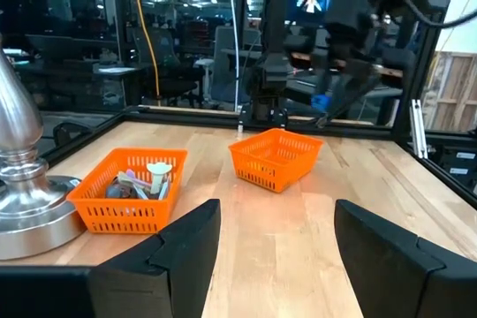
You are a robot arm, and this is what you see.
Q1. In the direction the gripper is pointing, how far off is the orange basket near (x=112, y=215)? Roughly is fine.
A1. Roughly 19 cm ahead of the tips.

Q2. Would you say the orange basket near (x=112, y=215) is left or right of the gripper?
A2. Left, no doubt.

